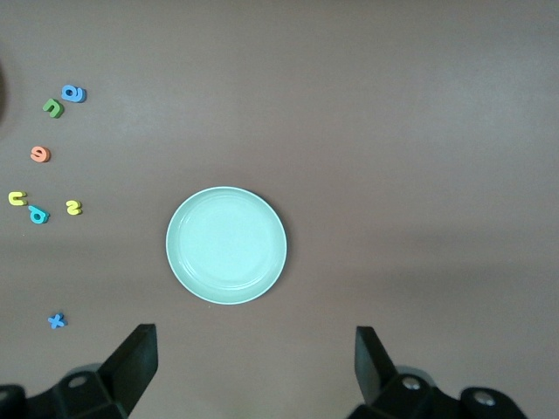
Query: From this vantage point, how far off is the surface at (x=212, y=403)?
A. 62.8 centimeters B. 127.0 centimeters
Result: A
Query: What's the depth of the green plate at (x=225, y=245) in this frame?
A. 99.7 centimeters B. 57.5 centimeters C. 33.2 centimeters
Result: B
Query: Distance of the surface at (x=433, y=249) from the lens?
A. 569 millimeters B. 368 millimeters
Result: A
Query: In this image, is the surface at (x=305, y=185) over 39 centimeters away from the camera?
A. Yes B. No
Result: A
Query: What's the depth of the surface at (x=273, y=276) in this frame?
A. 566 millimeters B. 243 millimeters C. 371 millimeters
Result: A
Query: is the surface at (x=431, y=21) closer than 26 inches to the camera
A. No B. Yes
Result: B
